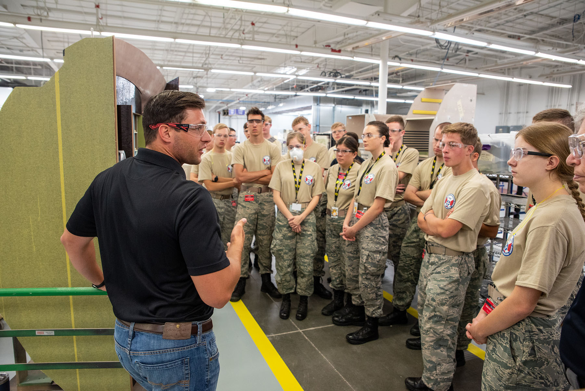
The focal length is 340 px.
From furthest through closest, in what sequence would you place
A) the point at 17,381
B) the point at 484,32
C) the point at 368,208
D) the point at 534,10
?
the point at 484,32, the point at 534,10, the point at 368,208, the point at 17,381

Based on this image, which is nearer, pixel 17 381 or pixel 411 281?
pixel 17 381

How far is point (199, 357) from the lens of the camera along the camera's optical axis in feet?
4.27

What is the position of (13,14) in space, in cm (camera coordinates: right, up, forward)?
(-557, 362, 680)

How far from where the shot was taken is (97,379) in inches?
80.9

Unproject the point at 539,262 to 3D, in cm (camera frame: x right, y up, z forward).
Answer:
(99, -27, 137)

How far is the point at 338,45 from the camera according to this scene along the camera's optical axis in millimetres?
9523

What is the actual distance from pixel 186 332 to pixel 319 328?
231cm

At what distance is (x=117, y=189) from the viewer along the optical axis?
1.22 metres

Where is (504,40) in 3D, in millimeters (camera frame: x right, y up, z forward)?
(5536, 4028, 8883)

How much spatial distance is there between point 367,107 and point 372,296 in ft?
66.3

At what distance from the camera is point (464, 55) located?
12.3 metres

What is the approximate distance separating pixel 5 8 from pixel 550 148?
10.6 meters

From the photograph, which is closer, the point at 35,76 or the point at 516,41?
the point at 516,41

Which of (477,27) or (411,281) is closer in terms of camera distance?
(411,281)

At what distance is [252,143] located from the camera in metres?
4.04

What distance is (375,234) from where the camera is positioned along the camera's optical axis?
3.00 m

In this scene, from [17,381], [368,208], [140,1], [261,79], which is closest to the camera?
[17,381]

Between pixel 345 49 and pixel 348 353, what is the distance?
341 inches

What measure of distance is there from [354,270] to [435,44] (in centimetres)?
1124

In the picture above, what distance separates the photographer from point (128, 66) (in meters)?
2.10

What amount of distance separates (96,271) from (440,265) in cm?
200

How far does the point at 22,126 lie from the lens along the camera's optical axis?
182cm
